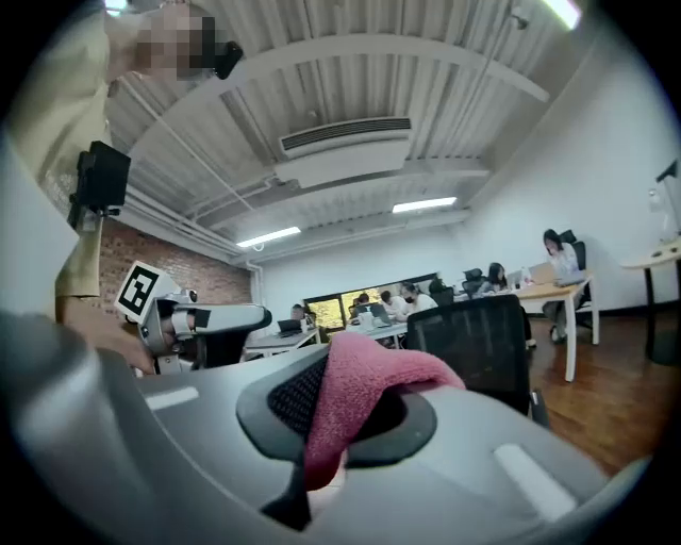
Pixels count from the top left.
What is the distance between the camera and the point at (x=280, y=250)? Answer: 127.8 inches or so.
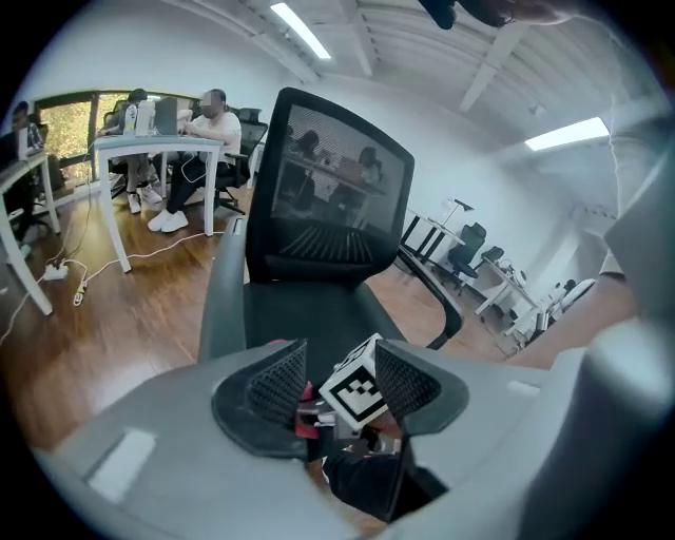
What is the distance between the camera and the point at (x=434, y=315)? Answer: 58.6 inches or so.
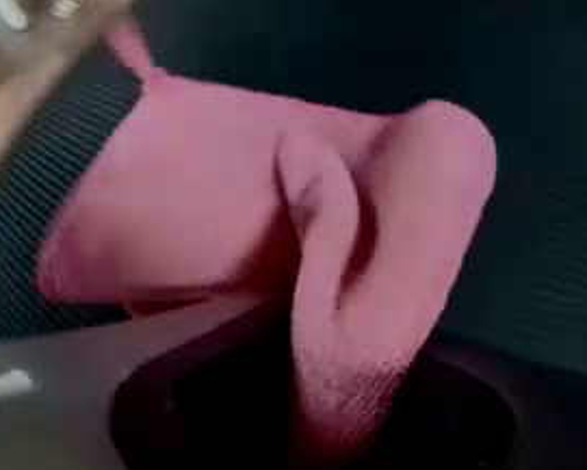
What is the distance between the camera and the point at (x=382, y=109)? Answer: 4.7 inches or so.
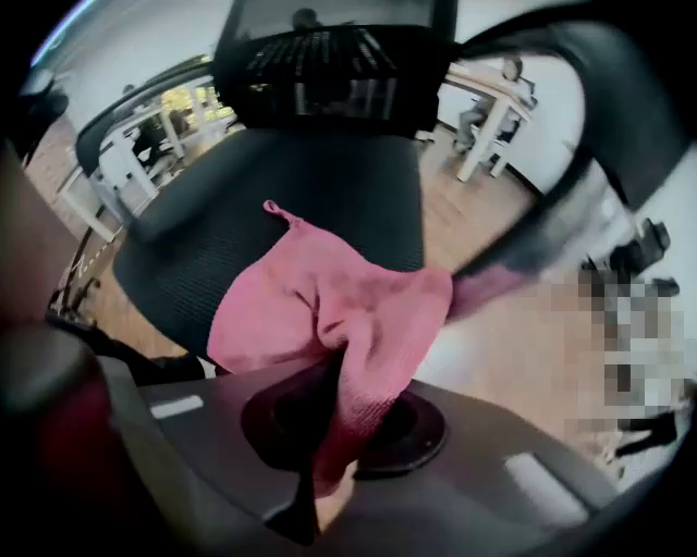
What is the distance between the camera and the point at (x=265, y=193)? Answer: 7.3 inches or so.
